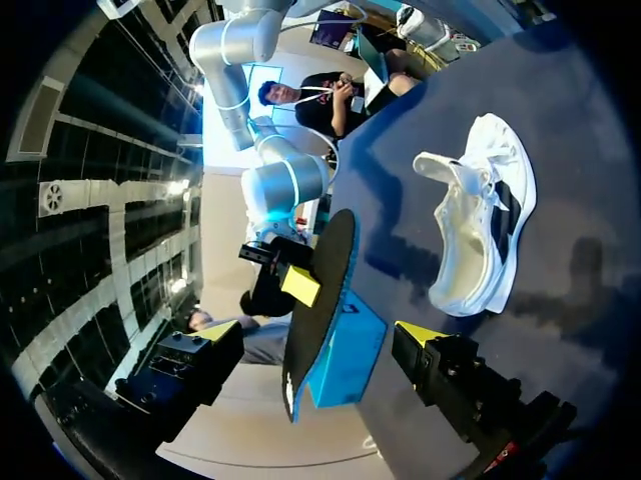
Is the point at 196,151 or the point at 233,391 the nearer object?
the point at 233,391

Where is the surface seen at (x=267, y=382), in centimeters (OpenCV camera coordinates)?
(-52.1, 141.8, 180.0)

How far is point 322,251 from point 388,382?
0.44m

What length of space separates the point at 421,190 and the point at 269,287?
0.37 m

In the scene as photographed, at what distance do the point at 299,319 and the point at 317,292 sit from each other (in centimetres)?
4.0

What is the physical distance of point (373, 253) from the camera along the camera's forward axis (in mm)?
609

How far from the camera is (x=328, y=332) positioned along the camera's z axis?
0.444 ft

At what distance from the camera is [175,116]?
12.117 feet

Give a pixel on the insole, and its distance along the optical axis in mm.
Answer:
[323, 271], 180 mm

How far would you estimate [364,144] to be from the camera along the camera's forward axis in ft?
2.40

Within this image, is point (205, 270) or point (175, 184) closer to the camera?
point (205, 270)

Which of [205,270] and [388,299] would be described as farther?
[205,270]

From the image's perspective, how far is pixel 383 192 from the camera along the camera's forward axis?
581 mm

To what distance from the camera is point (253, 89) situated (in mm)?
1337

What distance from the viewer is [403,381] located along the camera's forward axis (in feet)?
1.23

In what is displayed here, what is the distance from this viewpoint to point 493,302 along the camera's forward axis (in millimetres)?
202

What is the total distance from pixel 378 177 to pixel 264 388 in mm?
2100

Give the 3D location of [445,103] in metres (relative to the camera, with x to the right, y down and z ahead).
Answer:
(0.271, -0.303, 0.317)
